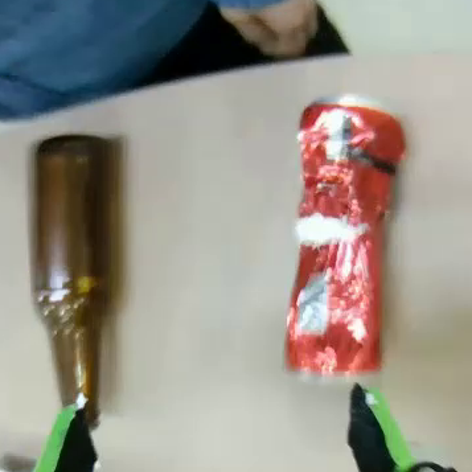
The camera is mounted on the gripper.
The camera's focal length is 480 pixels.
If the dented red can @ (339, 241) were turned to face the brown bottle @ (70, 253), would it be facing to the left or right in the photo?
left
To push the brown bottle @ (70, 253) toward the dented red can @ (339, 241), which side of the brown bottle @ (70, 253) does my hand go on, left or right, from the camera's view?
left
